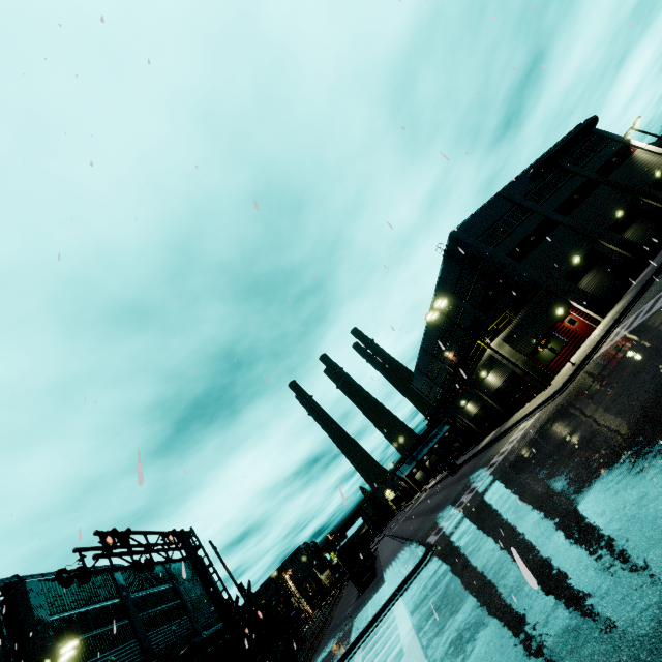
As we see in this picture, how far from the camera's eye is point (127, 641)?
2408cm

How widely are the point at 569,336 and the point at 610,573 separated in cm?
2664

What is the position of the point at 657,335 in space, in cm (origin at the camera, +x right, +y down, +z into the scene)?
(1132, 16, 1148)

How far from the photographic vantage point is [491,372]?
2911cm

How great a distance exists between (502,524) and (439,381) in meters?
48.7

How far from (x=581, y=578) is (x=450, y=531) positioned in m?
13.0

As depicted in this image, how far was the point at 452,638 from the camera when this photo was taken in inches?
285

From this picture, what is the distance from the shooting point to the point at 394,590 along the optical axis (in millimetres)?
15141

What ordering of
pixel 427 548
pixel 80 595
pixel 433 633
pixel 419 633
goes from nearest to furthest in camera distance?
pixel 433 633 → pixel 419 633 → pixel 427 548 → pixel 80 595

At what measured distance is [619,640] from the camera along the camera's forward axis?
3695mm

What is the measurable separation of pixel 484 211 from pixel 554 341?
51.5ft

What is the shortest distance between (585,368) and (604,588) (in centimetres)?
1752

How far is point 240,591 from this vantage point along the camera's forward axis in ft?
51.8

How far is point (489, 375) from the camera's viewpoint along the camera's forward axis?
97.3 feet

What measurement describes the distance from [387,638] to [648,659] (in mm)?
11180

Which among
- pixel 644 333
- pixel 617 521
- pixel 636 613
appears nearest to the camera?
pixel 636 613

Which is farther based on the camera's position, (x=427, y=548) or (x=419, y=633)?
(x=427, y=548)

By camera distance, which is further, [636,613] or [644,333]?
[644,333]

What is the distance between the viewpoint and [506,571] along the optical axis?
295 inches

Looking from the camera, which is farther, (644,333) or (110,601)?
(110,601)

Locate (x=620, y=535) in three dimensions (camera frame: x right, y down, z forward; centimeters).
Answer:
(442, 312, 506)

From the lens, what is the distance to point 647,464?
5.90m

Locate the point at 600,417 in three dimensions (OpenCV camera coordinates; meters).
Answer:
(8.17, 2.62, 10.04)
